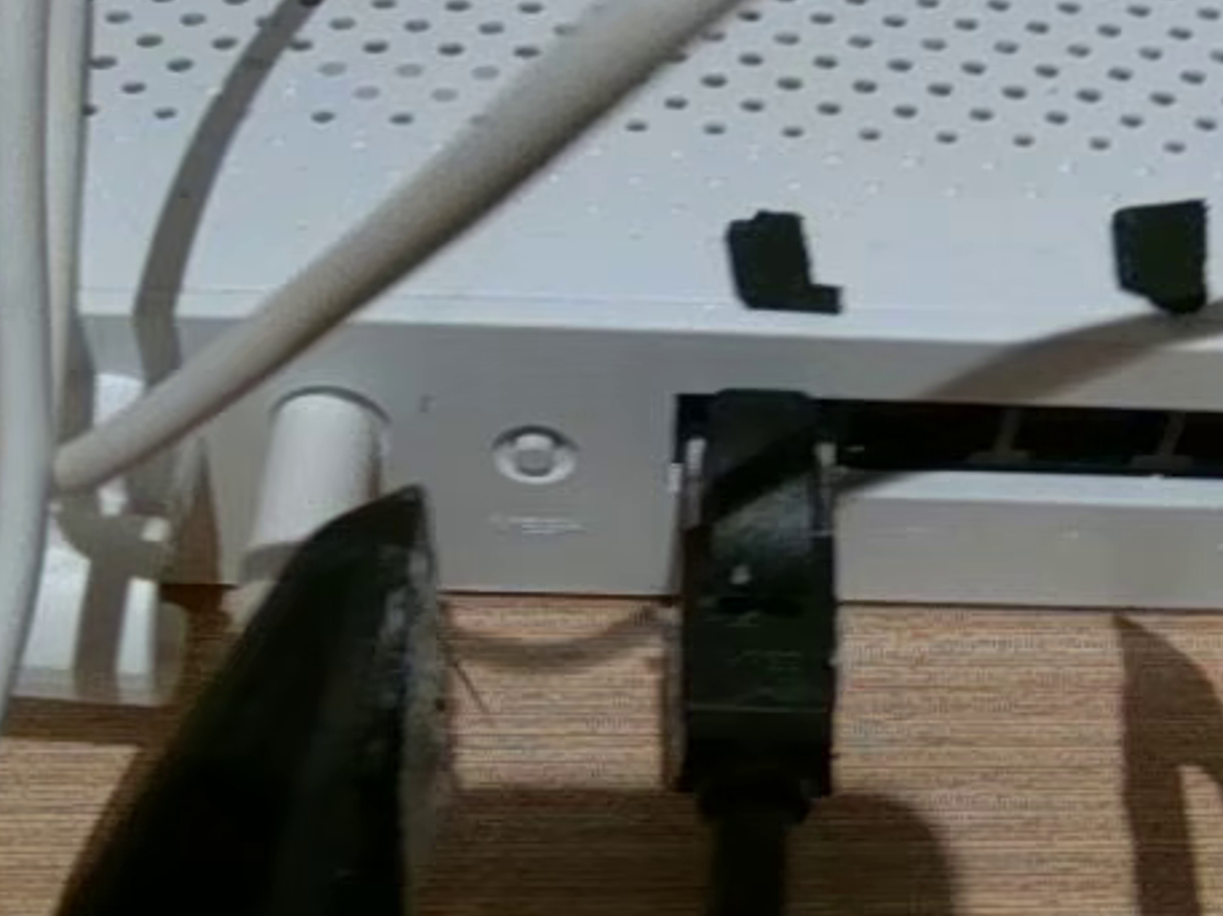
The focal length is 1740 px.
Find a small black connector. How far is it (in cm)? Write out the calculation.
Position in the image: (758, 520)
Opposite edges: (679, 601), (835, 604)
Span in the image = √((835 - 679)² + (604 - 601)²) = 156 px
Actual span ≈ 1.2 cm
Distance from the camera = focal length × actual span / span in the image = 1740 × 1.2 / 156 = 13.4 cm
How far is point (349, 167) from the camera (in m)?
0.15
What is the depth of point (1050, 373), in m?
0.15
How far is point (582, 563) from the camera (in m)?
0.17
